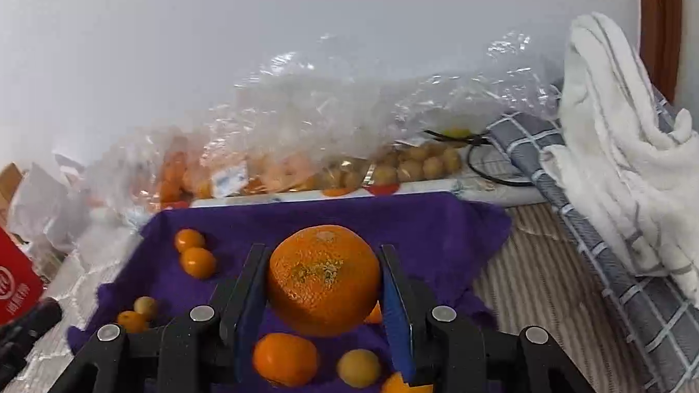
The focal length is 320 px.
Operator: check: width of the larger orange near column 323, row 271 < 8 cm?
Robot: yes
Operator: what depth is the larger orange near column 323, row 271 at
In cm, please.
Robot: 9.6
